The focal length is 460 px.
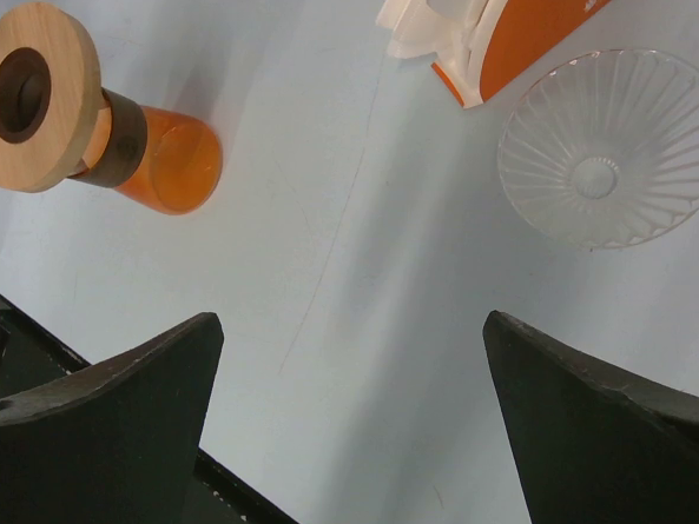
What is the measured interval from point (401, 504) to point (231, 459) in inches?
5.81

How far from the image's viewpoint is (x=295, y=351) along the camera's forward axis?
0.362 m

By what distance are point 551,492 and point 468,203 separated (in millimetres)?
237

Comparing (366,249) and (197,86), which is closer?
(366,249)

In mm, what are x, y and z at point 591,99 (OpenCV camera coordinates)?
(152, -102, 287)

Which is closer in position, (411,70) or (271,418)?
(411,70)

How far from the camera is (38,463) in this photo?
65mm

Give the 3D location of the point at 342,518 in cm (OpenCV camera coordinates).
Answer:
(-0.5, 19.0, 33.5)

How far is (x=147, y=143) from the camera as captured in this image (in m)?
0.341

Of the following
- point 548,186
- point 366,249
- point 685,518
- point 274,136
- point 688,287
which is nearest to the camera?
point 685,518

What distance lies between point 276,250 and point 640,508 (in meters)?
0.328

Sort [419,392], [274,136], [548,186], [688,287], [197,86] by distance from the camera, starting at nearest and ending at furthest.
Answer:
[688,287], [548,186], [419,392], [274,136], [197,86]

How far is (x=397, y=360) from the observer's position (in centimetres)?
32.7

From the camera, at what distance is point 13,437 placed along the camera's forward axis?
0.199 feet

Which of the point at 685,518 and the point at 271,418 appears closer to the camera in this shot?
the point at 685,518

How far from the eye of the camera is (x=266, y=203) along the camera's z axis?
38.3 cm

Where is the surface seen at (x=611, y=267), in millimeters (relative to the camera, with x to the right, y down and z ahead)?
(159, 4, 276)

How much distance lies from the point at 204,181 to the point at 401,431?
0.256 meters

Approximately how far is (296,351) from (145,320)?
164mm

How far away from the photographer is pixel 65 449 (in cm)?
7.1

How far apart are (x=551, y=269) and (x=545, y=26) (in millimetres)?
146

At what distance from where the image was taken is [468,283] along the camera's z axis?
12.24 inches

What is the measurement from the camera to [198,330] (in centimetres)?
13.0
